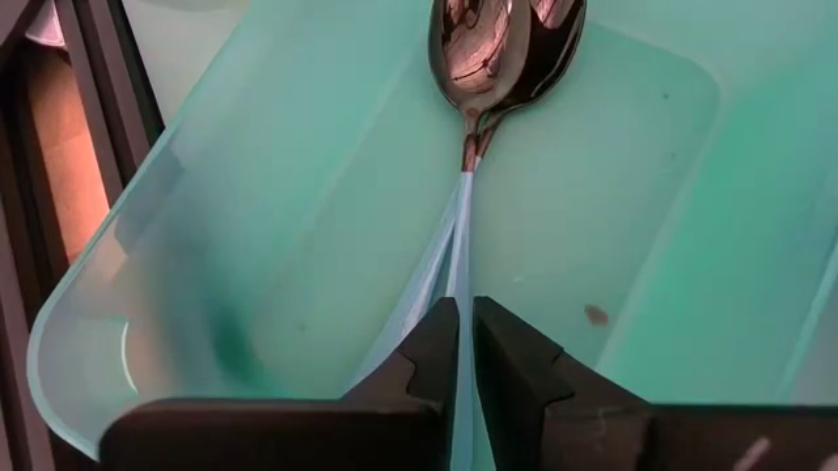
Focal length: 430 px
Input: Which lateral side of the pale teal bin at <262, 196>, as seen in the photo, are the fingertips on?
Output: Right.
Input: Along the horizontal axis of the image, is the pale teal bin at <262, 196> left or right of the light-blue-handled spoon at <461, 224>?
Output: Left.
